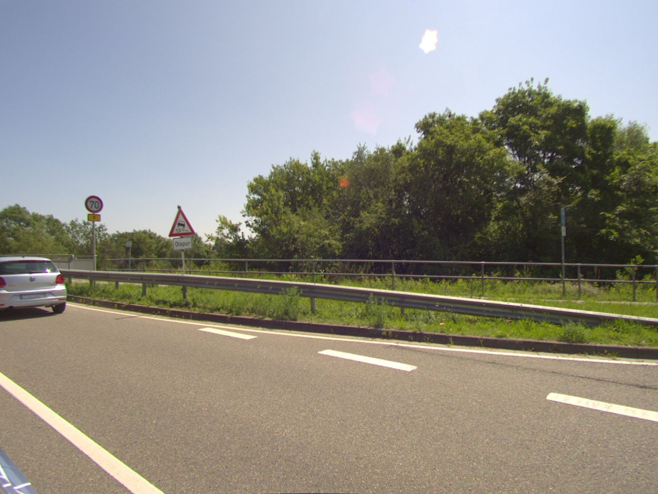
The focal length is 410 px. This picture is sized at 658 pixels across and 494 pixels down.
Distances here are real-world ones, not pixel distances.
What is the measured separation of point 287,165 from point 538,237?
18615 millimetres

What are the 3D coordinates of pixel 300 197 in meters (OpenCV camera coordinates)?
(-2.42, -4.10, 34.86)

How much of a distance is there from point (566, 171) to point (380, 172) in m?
10.5

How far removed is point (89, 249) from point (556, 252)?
67189 mm

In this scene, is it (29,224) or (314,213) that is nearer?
(314,213)

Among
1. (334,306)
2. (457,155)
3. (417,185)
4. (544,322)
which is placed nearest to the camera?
(544,322)

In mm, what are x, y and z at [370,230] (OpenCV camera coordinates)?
(2192, -833, 21892)

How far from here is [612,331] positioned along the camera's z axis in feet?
21.8

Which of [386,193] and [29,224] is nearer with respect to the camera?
[386,193]

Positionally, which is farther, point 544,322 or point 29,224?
point 29,224

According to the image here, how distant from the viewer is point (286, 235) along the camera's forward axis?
24.2 m

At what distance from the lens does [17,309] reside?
27.1 ft

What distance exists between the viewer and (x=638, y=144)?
91.5ft

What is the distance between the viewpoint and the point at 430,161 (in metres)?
22.3

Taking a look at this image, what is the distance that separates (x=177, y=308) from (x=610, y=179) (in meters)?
23.7

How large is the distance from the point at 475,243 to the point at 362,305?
20145 mm

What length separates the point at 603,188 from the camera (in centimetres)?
2331

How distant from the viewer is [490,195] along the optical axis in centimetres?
2669

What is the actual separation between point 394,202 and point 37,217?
183ft

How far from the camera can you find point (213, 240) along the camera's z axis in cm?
3134

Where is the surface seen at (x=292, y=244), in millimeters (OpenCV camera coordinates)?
(-2274, -149, 25252)

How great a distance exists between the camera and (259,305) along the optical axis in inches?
361

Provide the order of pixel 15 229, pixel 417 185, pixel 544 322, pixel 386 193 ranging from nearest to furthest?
1. pixel 544 322
2. pixel 417 185
3. pixel 386 193
4. pixel 15 229
